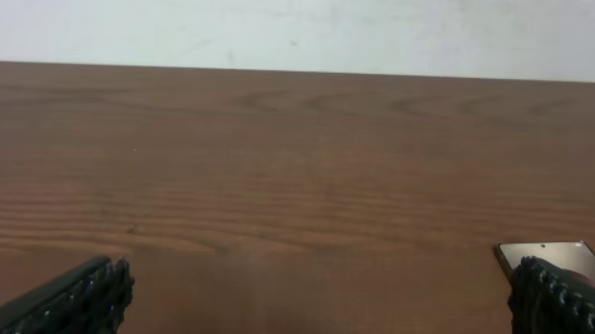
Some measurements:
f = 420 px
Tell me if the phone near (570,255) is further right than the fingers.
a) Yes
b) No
a) Yes

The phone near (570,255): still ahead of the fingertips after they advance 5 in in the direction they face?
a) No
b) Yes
b) Yes

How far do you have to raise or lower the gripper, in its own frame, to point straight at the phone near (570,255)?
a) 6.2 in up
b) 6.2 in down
b) 6.2 in down

